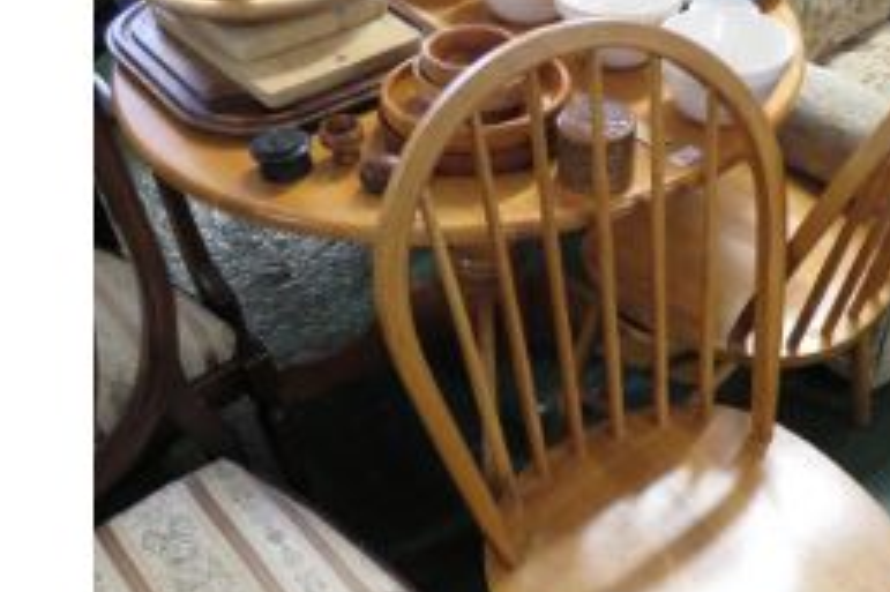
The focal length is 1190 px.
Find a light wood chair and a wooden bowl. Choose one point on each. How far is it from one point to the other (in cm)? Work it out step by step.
Light wood chair: at (632, 486), depth: about 127.8 cm
Wooden bowl: at (458, 147), depth: about 121.6 cm
Offset in the image plane: about 39.6 cm
Depth offset = 127.8 - 121.6 = 6.2 cm
Straight-line distance = sqrt(offset in the image plane^2 + depth offset^2) = sqrt(39.6^2 + 6.2^2) = 40.1 cm
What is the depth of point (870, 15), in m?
2.197
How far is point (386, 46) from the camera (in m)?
1.331
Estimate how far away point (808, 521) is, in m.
1.233
